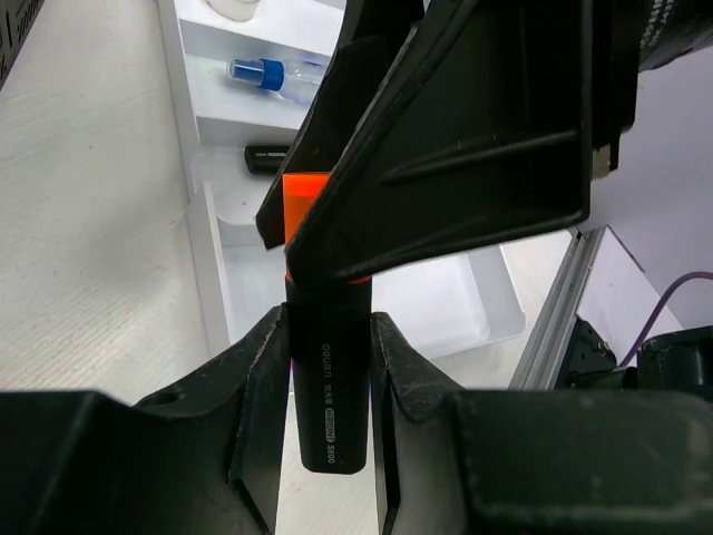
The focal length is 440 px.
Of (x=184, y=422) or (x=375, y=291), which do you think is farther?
(x=375, y=291)

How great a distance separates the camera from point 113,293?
25.6 centimetres

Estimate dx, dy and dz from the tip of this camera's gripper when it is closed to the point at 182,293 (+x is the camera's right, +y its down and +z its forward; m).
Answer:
(-0.100, -0.003, 0.128)

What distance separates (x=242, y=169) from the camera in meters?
0.326

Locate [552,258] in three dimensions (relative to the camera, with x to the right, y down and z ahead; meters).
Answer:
(0.246, -0.017, 0.525)

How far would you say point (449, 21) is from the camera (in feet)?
0.306

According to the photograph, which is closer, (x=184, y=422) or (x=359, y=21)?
(x=184, y=422)

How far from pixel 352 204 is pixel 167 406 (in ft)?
0.205

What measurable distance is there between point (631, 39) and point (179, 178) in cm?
27.0

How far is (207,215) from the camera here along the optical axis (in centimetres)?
25.9

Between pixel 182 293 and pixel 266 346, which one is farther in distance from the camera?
pixel 182 293

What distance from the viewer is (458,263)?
0.424 metres

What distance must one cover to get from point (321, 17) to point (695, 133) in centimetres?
44.0

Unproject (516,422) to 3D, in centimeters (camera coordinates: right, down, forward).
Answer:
(1.3, 1.1, 3.3)

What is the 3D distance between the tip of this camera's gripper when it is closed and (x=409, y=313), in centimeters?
22.9

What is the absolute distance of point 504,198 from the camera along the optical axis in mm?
120

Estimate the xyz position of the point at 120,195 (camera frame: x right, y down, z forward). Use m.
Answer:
(-0.145, -0.049, 0.277)

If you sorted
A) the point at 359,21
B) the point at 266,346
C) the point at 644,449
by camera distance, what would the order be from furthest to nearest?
1. the point at 359,21
2. the point at 266,346
3. the point at 644,449

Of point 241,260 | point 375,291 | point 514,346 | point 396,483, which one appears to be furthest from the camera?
point 514,346

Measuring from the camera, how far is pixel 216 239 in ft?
0.841

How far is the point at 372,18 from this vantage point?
0.136 m

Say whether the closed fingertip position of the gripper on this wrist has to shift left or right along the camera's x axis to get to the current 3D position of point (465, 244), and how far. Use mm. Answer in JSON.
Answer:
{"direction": "right", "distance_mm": 37}

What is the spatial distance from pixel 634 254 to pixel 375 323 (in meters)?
0.642

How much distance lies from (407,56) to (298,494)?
0.262 meters

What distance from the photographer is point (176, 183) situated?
0.983 feet

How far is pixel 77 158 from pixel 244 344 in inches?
9.15

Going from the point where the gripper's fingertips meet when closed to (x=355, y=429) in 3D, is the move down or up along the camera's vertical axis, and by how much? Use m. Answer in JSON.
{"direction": "down", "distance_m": 0.037}
